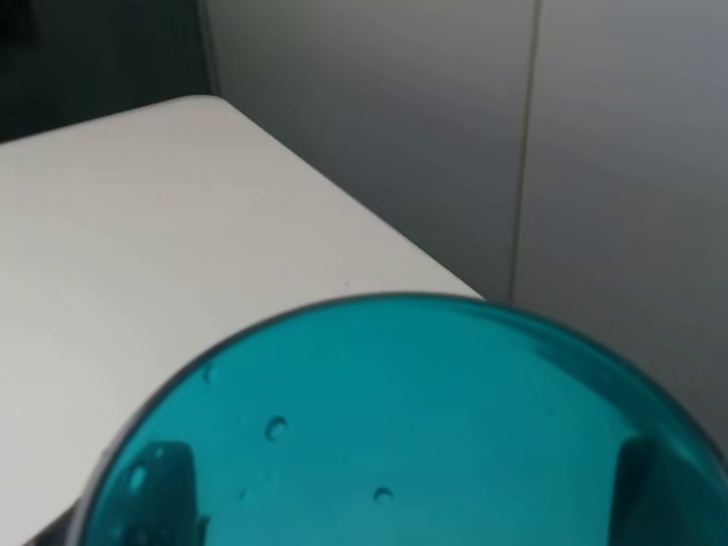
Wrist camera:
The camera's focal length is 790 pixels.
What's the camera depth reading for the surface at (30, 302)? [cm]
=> 39.0
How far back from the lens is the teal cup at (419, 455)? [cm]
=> 12.4
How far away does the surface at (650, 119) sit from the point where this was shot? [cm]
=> 40.7
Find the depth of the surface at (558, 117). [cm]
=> 45.4
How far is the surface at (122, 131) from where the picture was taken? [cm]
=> 52.2
